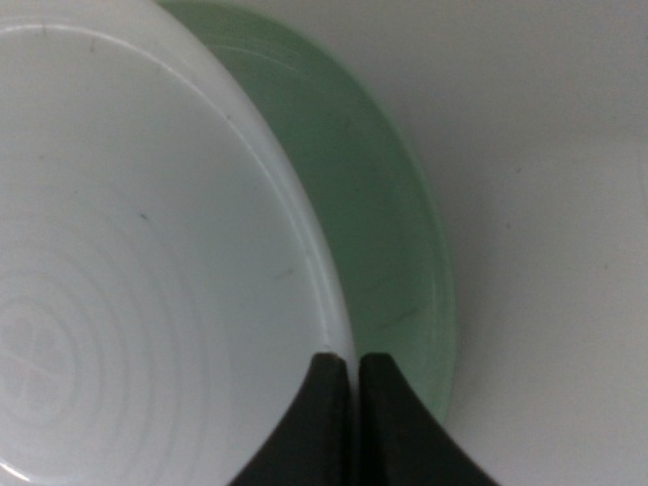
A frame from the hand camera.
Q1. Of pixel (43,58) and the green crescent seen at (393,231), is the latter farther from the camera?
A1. yes

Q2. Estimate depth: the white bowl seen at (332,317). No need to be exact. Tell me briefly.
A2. It's 0.19m away.

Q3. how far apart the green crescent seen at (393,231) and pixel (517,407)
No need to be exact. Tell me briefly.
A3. Best guess: 0.06m.

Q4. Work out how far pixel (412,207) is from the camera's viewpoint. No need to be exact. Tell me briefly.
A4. Depth: 0.18m.

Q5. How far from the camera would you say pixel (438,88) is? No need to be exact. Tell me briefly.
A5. It's 0.18m away.

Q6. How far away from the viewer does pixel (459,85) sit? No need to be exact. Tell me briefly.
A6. Maybe 0.18m.

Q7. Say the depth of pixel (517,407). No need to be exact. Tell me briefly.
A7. It's roughly 0.17m from the lens.

